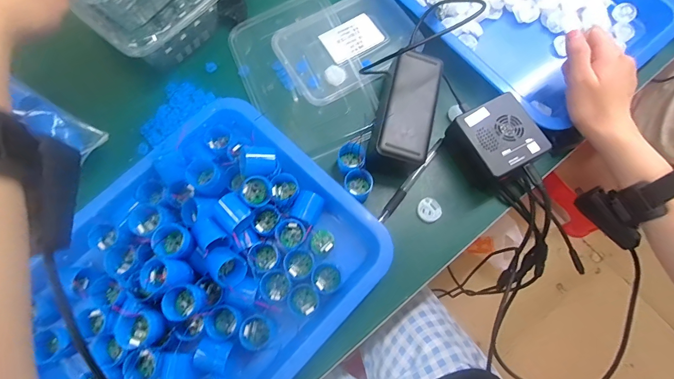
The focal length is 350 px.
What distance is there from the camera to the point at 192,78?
1.403 feet

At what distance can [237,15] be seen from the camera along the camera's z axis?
448 mm

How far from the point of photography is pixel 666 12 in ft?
1.403

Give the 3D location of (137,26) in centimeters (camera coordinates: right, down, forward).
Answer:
(-21.8, -17.9, 37.9)

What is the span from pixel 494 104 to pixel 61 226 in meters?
0.383

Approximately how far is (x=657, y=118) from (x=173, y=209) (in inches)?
35.14

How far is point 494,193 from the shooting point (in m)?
0.387

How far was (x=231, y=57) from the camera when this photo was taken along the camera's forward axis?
0.434 metres

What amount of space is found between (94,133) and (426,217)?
0.373 metres

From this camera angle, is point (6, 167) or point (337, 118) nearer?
point (6, 167)

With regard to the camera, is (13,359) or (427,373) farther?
(427,373)

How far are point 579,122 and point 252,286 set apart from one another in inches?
14.84

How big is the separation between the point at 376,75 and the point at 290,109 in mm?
112

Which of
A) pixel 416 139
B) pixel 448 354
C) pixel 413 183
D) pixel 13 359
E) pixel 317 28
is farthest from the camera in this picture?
pixel 448 354

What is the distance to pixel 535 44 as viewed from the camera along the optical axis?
1.470 ft

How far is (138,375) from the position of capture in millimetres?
314

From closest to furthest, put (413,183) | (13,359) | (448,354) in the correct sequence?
(13,359) < (413,183) < (448,354)

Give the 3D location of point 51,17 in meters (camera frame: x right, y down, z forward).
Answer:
(-0.183, -0.110, 0.222)

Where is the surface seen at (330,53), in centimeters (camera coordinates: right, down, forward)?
(-0.9, -17.2, 43.8)

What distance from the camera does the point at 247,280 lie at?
1.107ft

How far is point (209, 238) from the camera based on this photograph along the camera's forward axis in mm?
324

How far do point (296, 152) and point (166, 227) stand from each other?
5.73 inches

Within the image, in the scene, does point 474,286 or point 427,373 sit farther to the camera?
point 474,286
